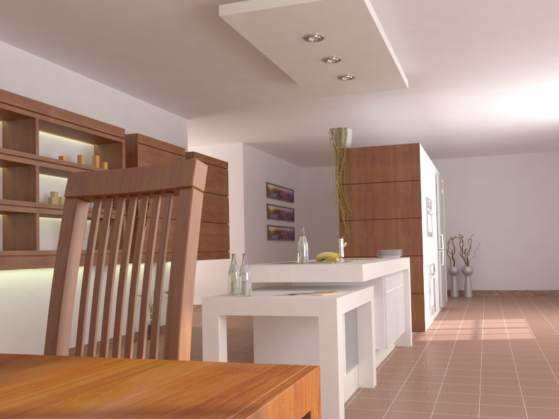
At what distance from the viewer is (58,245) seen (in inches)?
47.8

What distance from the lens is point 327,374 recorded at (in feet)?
9.47

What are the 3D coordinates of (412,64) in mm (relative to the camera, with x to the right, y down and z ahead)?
(1177, -1275, 5206)

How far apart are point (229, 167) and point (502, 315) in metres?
4.36

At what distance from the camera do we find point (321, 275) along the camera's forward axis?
135 inches

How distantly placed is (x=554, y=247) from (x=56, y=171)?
27.8 feet

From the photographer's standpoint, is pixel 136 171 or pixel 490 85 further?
pixel 490 85

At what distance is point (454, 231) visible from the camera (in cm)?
1060

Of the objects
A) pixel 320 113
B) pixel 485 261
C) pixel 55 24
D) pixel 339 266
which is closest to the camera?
pixel 339 266

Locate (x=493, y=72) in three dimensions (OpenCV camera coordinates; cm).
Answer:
(199, -127, 548)

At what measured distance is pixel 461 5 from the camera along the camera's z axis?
3952 mm

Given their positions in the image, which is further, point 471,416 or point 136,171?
point 471,416

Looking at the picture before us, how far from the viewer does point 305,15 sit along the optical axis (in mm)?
3741

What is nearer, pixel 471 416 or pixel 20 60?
pixel 471 416

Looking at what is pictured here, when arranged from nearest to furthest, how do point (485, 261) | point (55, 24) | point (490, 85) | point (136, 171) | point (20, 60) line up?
1. point (136, 171)
2. point (55, 24)
3. point (20, 60)
4. point (490, 85)
5. point (485, 261)

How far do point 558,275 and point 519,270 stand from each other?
0.63 m

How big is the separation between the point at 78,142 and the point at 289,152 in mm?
4978

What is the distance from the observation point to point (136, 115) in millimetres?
6183

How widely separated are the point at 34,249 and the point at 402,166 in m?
3.75

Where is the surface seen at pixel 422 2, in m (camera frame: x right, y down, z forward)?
(0.94, -1.36, 3.90)

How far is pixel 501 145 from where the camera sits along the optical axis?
9470 mm

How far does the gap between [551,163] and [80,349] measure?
409 inches

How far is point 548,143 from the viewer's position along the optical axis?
9.29 metres
